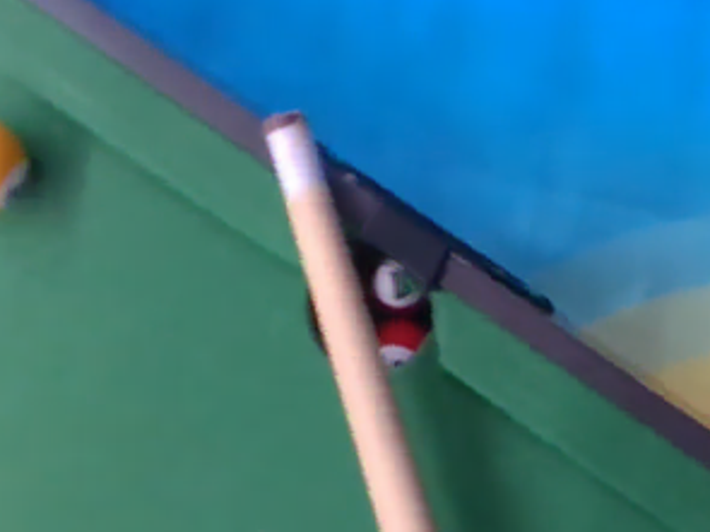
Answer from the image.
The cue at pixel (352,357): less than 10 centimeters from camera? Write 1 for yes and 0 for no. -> 0
